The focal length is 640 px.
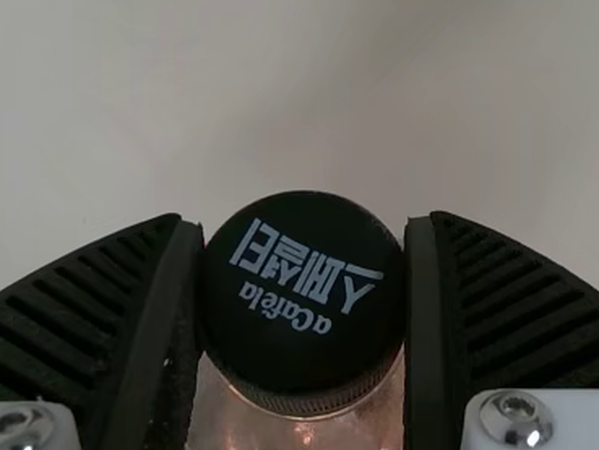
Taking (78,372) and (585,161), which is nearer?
(78,372)

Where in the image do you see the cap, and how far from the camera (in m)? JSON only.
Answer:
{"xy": [302, 311], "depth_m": 0.114}

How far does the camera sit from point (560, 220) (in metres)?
0.29

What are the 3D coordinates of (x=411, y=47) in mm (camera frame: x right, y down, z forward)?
(61, -97, 336)

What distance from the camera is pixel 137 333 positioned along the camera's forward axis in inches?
3.74

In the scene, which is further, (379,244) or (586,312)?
(379,244)

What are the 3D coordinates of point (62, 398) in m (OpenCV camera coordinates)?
(-0.029, 0.022, 0.083)

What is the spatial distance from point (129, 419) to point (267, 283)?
40 millimetres

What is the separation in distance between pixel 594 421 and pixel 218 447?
8.7 centimetres

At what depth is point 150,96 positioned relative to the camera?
0.34 metres

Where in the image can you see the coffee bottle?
(302, 424)

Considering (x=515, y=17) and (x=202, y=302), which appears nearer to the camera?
(x=202, y=302)

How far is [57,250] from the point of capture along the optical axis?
0.31 m

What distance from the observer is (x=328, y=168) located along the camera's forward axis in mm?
313

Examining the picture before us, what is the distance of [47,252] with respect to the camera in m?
0.31

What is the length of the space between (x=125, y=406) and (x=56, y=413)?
0.01 metres

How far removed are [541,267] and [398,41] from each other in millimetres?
260

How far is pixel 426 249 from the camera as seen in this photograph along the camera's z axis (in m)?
0.11

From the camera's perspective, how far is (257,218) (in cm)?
12.2
